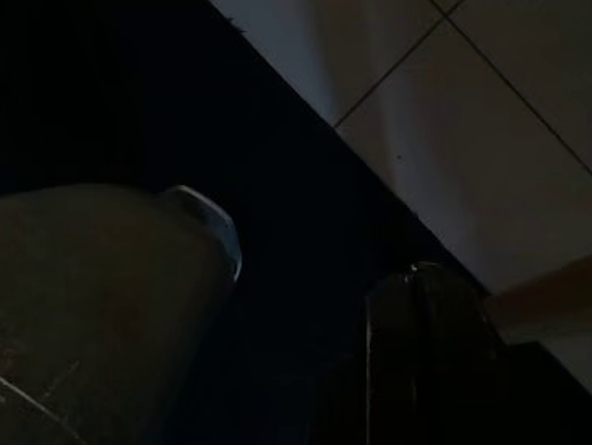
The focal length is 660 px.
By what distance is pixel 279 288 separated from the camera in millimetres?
571

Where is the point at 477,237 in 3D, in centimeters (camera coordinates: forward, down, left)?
(59.1, 1.4, -16.7)

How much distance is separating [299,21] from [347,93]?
0.079 meters

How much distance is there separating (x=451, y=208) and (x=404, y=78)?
12.8cm

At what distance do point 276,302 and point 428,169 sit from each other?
0.598 feet

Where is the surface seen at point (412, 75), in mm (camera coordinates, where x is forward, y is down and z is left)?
(599, -137, -109)

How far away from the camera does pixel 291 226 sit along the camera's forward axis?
1.901 ft

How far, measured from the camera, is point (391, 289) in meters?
0.091

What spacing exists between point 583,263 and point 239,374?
317mm

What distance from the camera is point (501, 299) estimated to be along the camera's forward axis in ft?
1.418

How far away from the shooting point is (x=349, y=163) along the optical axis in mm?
590

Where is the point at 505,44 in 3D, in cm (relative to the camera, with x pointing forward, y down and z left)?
(60.3, -16.9, -20.0)

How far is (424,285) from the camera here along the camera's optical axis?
0.089 m

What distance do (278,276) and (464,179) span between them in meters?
0.192

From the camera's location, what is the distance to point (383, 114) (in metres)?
0.595

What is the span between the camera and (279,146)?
0.585 m

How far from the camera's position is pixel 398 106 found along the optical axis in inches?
23.49
